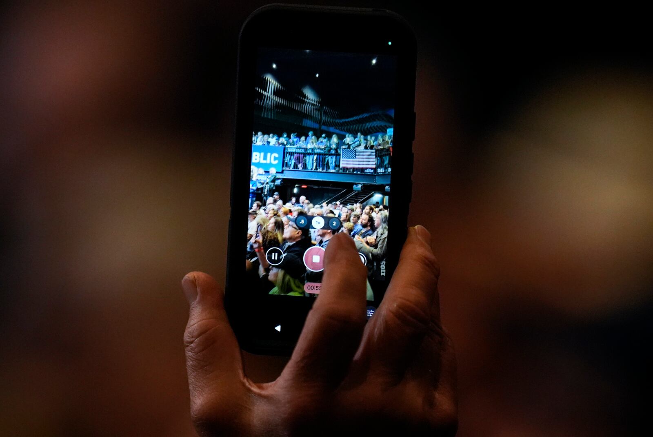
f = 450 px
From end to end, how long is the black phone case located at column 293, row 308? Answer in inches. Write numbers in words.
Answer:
six inches
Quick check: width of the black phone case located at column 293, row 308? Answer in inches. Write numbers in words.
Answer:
three inches
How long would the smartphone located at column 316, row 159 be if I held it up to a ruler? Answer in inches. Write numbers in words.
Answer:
six inches
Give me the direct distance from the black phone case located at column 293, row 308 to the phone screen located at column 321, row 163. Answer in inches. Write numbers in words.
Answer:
three inches
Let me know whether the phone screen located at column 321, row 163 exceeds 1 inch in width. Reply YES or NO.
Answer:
YES
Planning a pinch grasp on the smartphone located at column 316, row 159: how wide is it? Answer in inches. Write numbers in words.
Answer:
three inches
